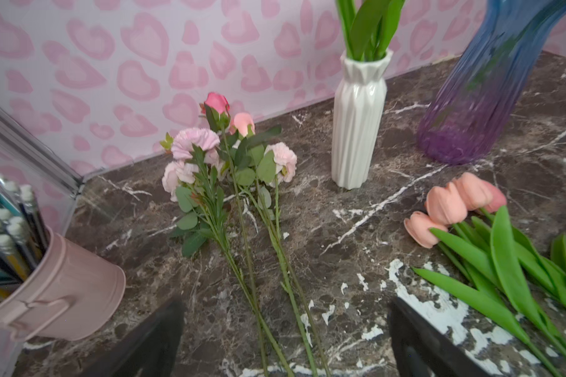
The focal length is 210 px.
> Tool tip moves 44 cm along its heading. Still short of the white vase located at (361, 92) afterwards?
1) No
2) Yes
1)
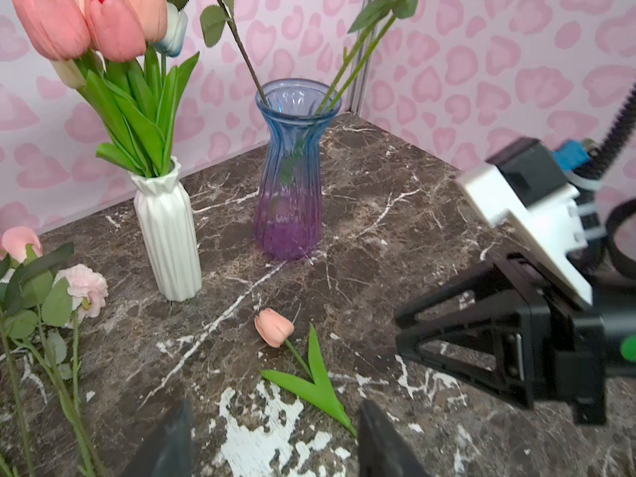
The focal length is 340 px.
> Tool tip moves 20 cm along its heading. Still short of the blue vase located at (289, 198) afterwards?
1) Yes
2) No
1)
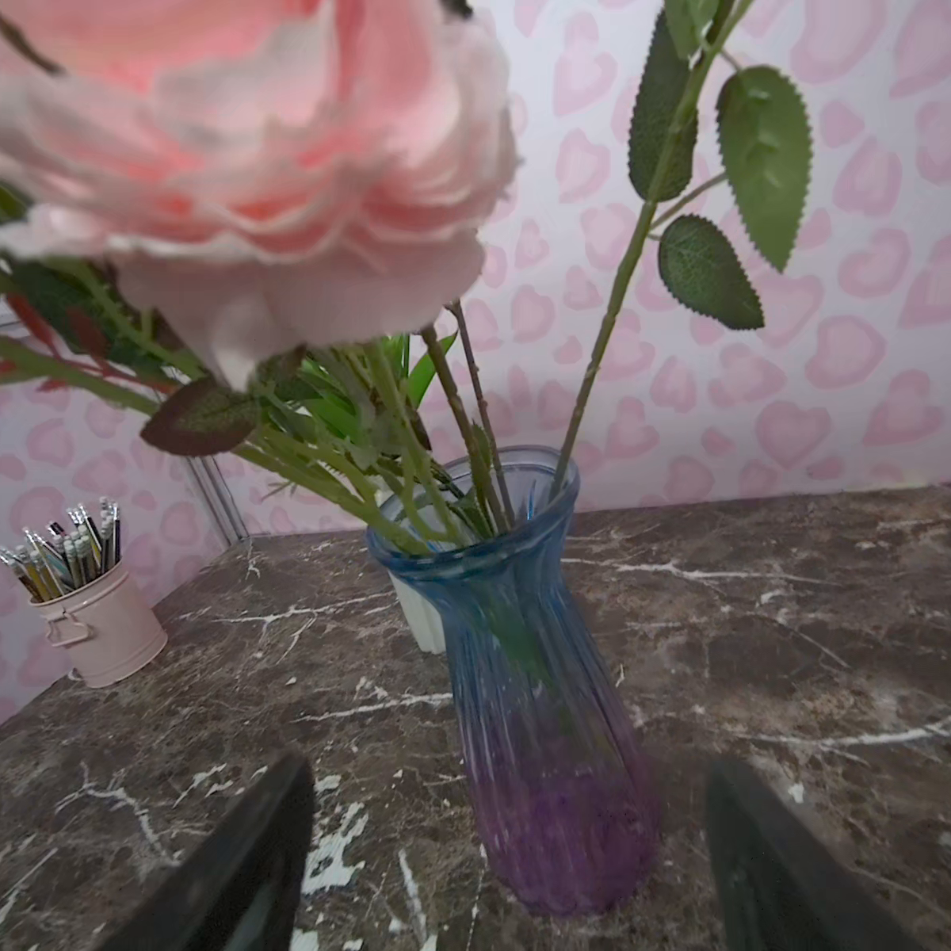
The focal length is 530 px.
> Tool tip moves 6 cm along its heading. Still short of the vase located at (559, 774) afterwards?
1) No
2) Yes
2)
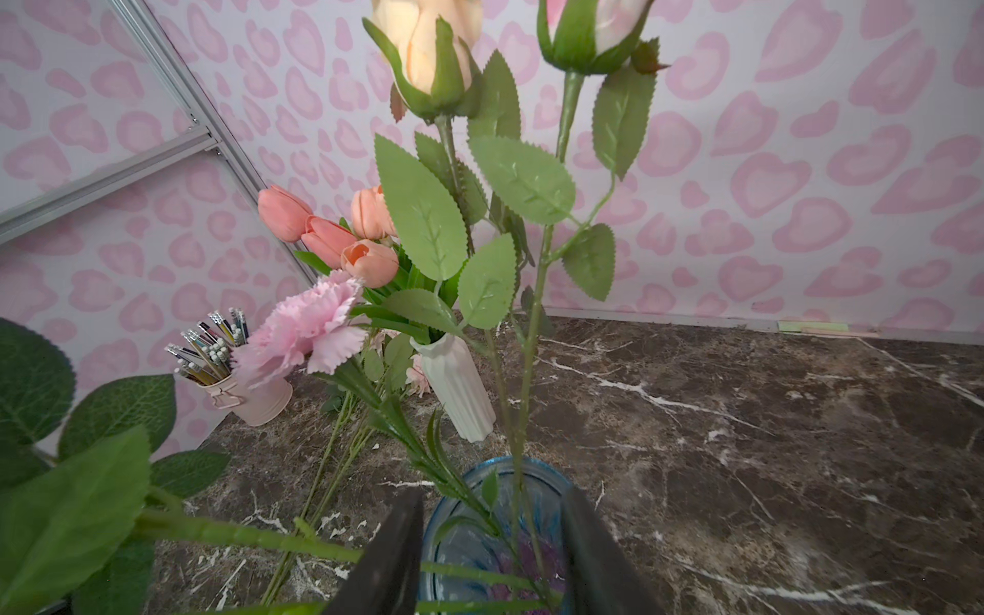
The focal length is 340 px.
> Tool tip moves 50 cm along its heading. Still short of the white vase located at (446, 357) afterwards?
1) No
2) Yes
1)
